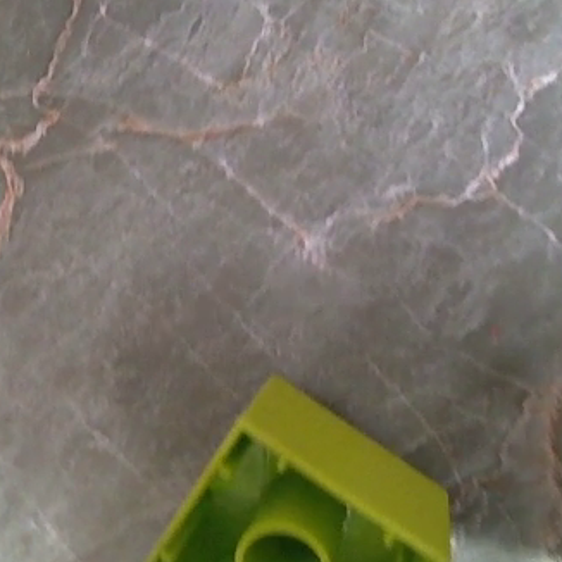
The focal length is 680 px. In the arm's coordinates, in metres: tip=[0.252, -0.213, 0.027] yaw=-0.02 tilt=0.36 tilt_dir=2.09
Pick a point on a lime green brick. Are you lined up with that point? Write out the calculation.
Lime green brick: pixel (274, 552)
Spot straight below the gripper: (281, 521)
Offset right in the picture ≈ -0.002 m
Offset up in the picture ≈ -0.005 m
Picture right, in the arm's axes = (cos(yaw), sin(yaw)) = (cos(-0.02), sin(-0.02)) = (1.000, -0.020)
Picture up, in the arm's axes = (-sin(yaw), cos(yaw)) = (0.020, 1.000)
Move = offset right * picture right + offset up * picture up = -0.002 * (1.000, -0.020) + (-0.005) * (0.020, 1.000) = (-0.002, -0.005) m
New position = tip + move = (0.252, -0.213) + (-0.002, -0.005) = (0.250, -0.218) m
Distance to move = sqrt((-0.002)^2 + (-0.005)^2) = 0.005 m
Lined up (within 0.02 m)? 0.005 < 0.02, so yes
